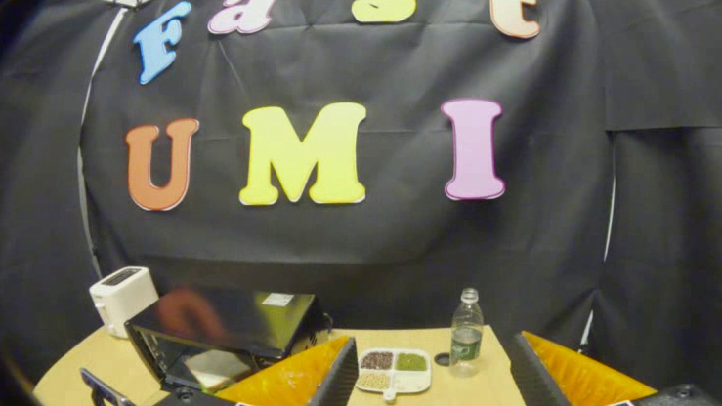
Measured from the camera, the farther of the oven at (220,330) and the divided dish at (393,370) is the divided dish.
The camera depth at pixel (526,352) is 11 centimetres.
The 3D distance between pixel (383,286) and the divided dish at (393,370) comes to 28 centimetres.
